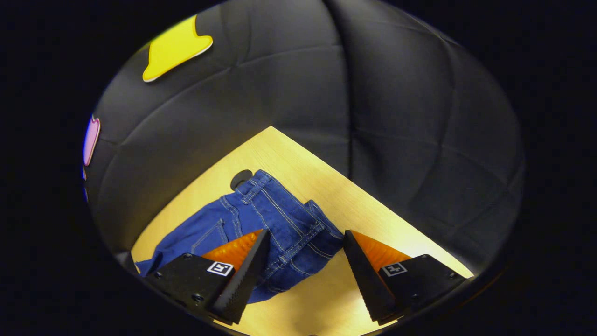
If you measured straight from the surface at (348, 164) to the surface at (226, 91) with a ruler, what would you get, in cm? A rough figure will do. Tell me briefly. Between the surface at (348, 164) and the surface at (226, 91), the distance is 47 cm.
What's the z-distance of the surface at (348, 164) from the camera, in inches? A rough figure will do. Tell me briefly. The z-distance from the camera to the surface at (348, 164) is 21 in.
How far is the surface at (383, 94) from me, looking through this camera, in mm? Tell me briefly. The surface at (383, 94) has a depth from the camera of 289 mm.
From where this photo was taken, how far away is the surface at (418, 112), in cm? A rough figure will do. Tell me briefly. Looking through the camera, the surface at (418, 112) is about 26 cm away.
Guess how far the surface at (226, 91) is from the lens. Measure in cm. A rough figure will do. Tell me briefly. The surface at (226, 91) sits 22 cm from the camera.
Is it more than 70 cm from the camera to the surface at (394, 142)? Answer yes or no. No
